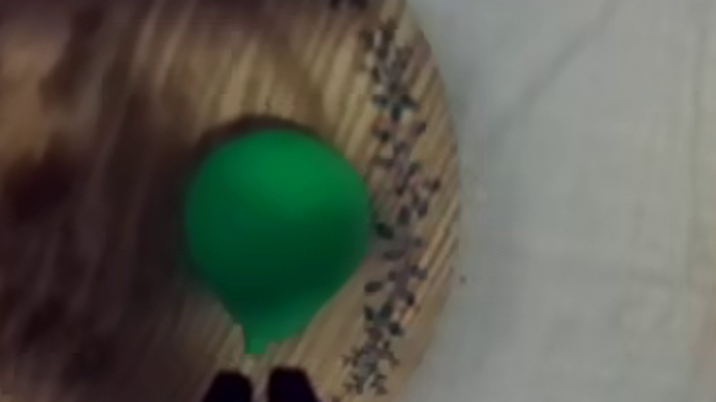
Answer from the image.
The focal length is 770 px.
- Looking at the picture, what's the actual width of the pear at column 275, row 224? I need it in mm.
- Around 64mm.
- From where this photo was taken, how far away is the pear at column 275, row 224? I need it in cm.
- Around 24.6cm.
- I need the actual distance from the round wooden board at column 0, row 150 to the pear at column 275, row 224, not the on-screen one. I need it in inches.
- Around 4.8in.
